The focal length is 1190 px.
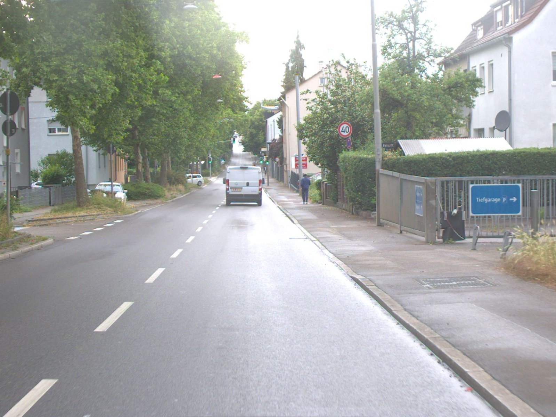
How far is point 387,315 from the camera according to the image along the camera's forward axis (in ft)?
46.6

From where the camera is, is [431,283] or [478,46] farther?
[478,46]

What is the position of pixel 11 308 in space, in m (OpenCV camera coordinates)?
(-3.26, 1.21, 14.56)

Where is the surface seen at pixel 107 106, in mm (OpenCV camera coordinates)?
(-6767, -4024, 47081)

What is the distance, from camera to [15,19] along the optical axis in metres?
30.7

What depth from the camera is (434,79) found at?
4653cm

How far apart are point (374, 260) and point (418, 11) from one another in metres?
27.8

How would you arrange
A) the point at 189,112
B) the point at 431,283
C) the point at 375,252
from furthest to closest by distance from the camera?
1. the point at 189,112
2. the point at 375,252
3. the point at 431,283

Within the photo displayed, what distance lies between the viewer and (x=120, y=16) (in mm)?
46974

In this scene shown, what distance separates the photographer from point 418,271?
19.6m

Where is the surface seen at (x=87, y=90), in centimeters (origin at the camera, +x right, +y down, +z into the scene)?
(-686, -421, 4270)

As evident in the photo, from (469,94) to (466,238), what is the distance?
22897mm

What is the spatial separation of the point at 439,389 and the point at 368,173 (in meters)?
33.9

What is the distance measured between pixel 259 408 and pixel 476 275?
1026cm

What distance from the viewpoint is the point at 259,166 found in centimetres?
6613

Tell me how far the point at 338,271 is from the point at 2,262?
6.46m

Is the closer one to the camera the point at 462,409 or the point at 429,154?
the point at 462,409

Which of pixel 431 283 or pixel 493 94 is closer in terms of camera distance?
pixel 431 283

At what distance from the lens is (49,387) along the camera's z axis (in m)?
8.93

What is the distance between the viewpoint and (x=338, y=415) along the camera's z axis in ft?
26.7

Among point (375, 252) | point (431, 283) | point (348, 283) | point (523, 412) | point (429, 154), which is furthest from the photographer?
point (429, 154)

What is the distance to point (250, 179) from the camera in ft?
217

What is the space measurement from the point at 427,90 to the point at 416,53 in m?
4.55
